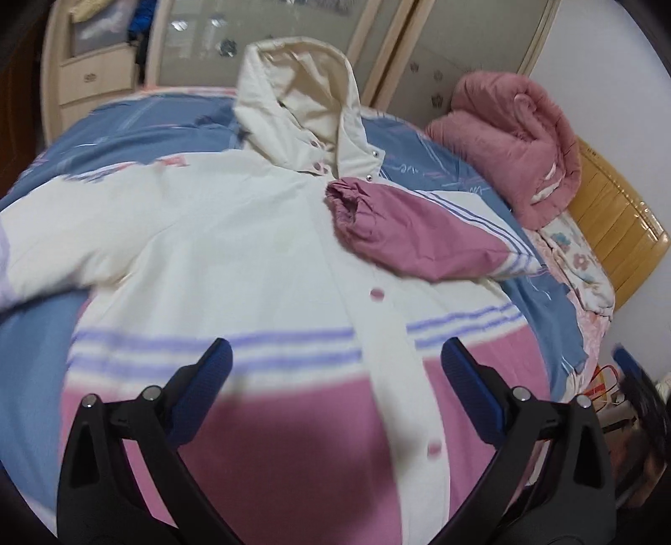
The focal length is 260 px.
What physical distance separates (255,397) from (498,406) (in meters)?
0.146

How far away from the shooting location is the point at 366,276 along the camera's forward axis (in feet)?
0.914

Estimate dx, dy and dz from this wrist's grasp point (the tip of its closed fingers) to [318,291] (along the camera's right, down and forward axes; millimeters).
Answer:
(-16, -12, 112)

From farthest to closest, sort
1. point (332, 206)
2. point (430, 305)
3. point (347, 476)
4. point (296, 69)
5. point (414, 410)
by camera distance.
point (296, 69), point (332, 206), point (430, 305), point (414, 410), point (347, 476)

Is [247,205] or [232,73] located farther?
[232,73]

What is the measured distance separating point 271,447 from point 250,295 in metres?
0.124

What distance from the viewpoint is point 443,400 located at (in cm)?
19.9

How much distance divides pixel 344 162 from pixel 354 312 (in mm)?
263

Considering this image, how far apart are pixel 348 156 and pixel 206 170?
221 millimetres

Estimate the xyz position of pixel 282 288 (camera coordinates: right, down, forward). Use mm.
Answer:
(-48, 20, 228)

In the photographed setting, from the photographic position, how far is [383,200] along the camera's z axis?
336 millimetres

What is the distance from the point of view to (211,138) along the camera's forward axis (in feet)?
1.175

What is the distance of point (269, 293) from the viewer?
22.0cm

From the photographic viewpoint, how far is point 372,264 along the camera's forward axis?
0.294 m

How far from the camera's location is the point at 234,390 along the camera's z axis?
0.150m

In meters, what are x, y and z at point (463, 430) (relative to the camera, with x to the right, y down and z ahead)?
(0.120, 0.154, 0.185)

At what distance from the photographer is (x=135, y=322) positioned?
0.482 feet

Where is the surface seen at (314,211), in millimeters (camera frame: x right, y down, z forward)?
(-27, -72, 329)

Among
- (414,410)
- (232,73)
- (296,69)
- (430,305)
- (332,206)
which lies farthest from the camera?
(232,73)

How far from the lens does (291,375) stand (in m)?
0.172

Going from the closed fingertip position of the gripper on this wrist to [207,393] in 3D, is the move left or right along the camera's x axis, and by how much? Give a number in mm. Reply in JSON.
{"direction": "left", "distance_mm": 49}

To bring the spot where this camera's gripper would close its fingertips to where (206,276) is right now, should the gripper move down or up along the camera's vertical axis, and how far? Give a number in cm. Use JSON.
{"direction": "up", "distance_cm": 2.7}

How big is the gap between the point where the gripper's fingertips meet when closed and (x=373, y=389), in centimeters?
9.2

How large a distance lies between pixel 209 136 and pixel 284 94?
18.1 centimetres

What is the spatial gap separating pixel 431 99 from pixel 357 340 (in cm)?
129.1

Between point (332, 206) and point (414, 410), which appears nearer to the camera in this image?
point (414, 410)

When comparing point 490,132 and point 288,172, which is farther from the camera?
point 490,132
